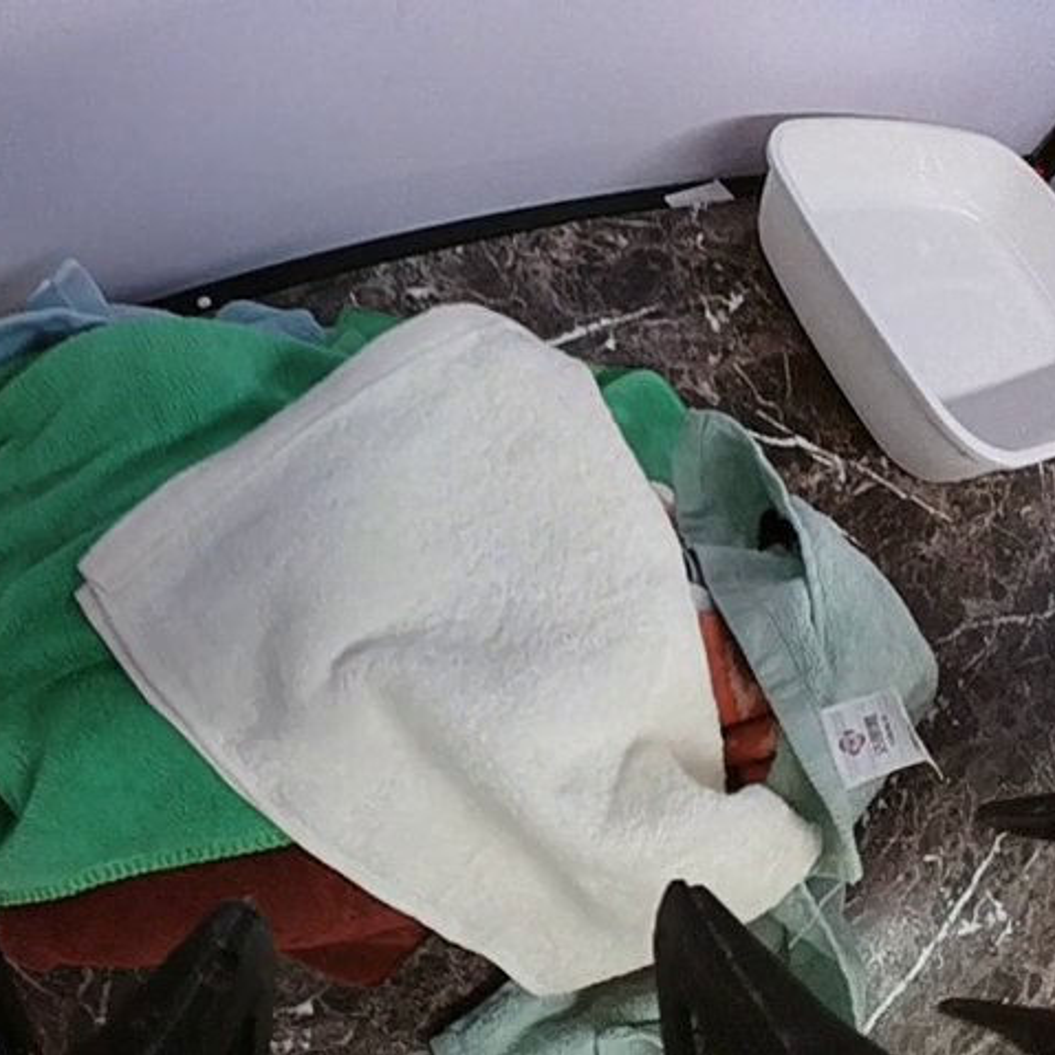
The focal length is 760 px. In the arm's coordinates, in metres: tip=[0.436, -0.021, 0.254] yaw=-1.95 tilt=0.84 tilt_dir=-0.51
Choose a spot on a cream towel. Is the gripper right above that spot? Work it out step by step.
Cream towel: pixel (423, 639)
Going straight down, the gripper lands at: (406, 885)
Gap right in the image ≈ 0.003 m
Gap up in the image ≈ 0.067 m
Image right, in the arm's axes = (cos(yaw), sin(yaw)) = (cos(-1.95), sin(-1.95)) = (-0.370, -0.929)
Image up, in the arm's axes = (-sin(yaw), cos(yaw)) = (0.929, -0.370)
Move = gap right × image right + gap up × image up = 0.003 × (-0.370, -0.929) + 0.067 × (0.929, -0.370) = (0.061, -0.028) m
Goal = tip + move = (0.436, -0.021) + (0.061, -0.028) = (0.497, -0.049) m
Length of the move = √(0.061² + (-0.028)²) = 0.067 m
Lined up (within 0.02 m)? 0.067 ≥ 0.02, so no
